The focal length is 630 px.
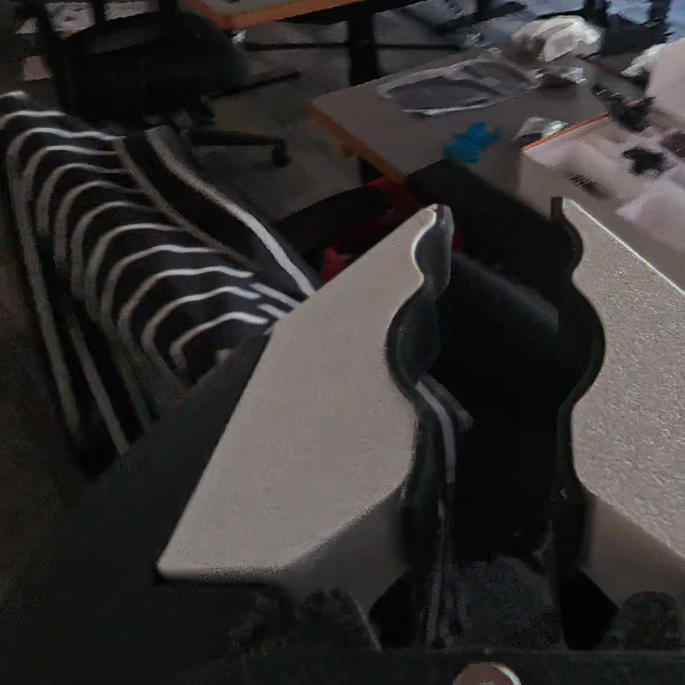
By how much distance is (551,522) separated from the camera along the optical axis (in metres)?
0.815

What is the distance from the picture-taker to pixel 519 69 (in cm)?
122.4

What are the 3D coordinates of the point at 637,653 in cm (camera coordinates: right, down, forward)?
(2.6, 2.7, 5.3)

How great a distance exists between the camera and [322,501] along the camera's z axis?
0.076 metres

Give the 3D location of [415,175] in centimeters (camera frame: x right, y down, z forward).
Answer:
(12.3, -26.2, 96.6)

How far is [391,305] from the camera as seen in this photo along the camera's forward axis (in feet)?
0.335

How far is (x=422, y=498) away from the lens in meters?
0.075

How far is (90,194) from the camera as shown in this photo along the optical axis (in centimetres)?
55.4

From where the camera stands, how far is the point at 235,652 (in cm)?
6.6

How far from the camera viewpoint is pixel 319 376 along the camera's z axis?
0.092 m

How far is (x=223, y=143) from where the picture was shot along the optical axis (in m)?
2.176
